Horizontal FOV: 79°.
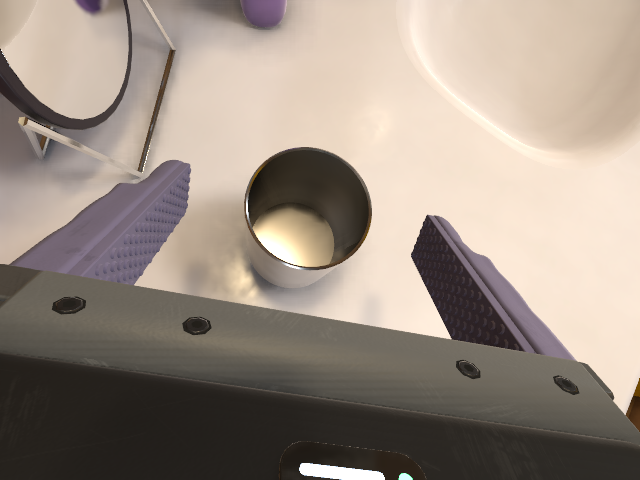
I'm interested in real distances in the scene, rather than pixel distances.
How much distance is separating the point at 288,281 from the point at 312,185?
73 millimetres

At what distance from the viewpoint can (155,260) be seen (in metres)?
0.303

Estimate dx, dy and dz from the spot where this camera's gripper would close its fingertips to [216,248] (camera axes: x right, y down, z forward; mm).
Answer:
(-78, 20, 128)

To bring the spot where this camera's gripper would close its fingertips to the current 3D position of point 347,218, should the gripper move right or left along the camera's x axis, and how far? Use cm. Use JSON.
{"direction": "right", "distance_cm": 2.6}

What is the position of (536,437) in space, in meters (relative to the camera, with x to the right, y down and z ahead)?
(0.034, 0.031, 0.062)

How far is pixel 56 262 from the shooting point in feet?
0.293

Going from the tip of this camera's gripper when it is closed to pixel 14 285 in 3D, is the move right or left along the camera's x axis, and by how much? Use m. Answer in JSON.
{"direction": "left", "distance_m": 0.056}

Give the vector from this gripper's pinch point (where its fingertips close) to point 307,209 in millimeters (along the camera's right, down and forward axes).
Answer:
(-5, -13, 145)

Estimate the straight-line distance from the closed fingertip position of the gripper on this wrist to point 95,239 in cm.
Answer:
10.0

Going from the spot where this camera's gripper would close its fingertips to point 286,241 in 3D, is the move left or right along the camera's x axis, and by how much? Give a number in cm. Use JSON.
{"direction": "left", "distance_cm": 2.2}

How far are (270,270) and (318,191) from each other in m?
0.074

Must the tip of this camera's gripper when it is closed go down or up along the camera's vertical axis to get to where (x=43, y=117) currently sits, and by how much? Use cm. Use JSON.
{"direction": "up", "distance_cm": 5.8}

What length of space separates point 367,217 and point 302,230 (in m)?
0.099

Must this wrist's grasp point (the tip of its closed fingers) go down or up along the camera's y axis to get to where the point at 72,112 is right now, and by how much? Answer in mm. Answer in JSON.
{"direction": "up", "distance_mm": 67}

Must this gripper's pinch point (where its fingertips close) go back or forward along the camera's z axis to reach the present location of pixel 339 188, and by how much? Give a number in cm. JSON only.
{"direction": "forward", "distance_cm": 8.5}

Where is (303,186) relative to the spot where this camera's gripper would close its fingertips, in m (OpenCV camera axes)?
(-0.007, -0.027, 0.109)

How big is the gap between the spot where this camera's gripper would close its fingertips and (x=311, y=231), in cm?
14.1

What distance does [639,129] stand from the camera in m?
0.423

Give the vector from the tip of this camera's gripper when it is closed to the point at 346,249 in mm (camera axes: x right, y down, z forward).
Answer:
(24, 19, 83)

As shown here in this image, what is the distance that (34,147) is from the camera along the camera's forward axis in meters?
0.266
